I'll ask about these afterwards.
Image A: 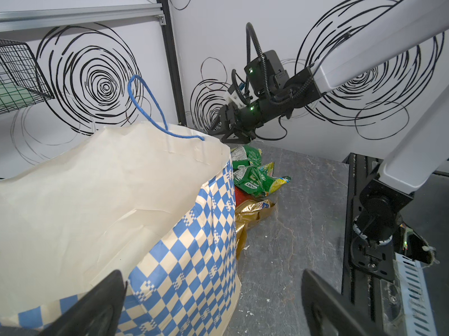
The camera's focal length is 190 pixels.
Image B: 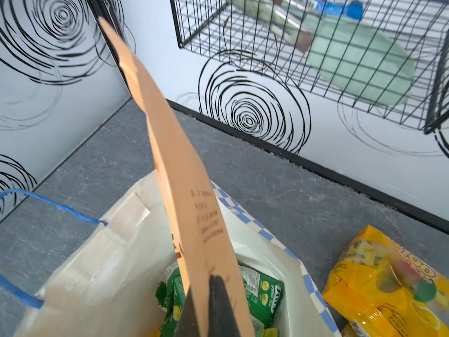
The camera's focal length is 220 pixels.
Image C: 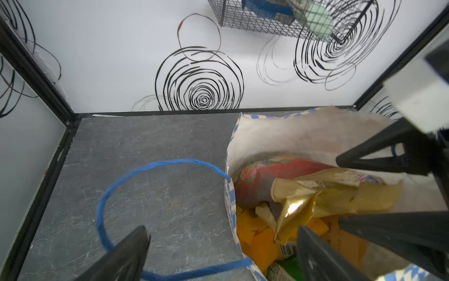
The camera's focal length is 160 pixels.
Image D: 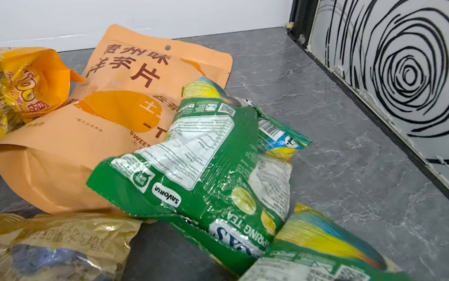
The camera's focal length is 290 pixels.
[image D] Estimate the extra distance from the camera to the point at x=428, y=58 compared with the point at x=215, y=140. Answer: 0.116 m
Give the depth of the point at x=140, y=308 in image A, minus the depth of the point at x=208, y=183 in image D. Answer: -0.058 m
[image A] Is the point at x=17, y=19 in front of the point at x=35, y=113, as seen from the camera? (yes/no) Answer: Yes
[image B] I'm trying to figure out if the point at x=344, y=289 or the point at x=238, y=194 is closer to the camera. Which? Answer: The point at x=344, y=289
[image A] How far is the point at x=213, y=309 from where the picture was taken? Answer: 0.228 m
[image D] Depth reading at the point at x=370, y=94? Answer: 0.398 m
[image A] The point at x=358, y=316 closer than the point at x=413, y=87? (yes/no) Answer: Yes
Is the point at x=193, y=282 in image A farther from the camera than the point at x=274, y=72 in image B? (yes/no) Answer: No
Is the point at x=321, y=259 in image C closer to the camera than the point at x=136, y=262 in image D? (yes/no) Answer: Yes
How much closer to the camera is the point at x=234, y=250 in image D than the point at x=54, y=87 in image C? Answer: 0.260 m
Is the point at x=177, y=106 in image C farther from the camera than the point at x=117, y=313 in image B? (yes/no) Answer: Yes
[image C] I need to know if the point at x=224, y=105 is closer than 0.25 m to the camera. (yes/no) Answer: No
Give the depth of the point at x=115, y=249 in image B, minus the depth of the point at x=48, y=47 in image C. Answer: -0.156 m
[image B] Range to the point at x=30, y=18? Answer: 0.434 m
